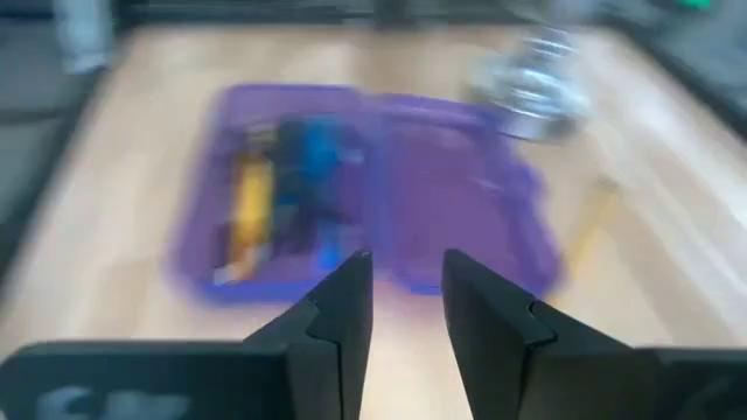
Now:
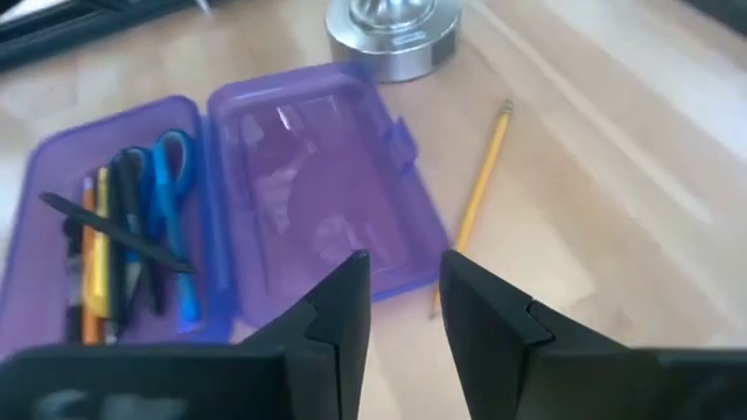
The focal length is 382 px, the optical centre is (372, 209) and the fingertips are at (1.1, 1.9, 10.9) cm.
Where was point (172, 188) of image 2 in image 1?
[331, 156]
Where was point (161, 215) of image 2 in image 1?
[316, 173]
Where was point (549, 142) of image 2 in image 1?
[639, 221]
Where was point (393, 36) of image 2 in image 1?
[524, 100]
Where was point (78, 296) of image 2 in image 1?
[228, 221]
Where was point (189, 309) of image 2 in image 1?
[326, 258]
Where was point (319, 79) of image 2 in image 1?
[456, 114]
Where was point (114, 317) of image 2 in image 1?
[266, 244]
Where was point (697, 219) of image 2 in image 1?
out of view
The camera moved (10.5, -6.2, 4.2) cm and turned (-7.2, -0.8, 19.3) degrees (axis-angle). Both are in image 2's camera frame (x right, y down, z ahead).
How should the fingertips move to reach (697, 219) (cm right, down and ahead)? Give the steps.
In image 1: out of view, so can't triangulate
Depth: about 23.8 cm
Right of the camera: about 20.5 cm
Down from the camera: about 0.7 cm
From the fingertips = (right, down, depth) - fingertips = (20.5, 0.7, 23.8) - (1.1, 1.9, 10.9) = (19.4, -1.2, 12.9) cm
Would the fingertips close on that exact spot? no
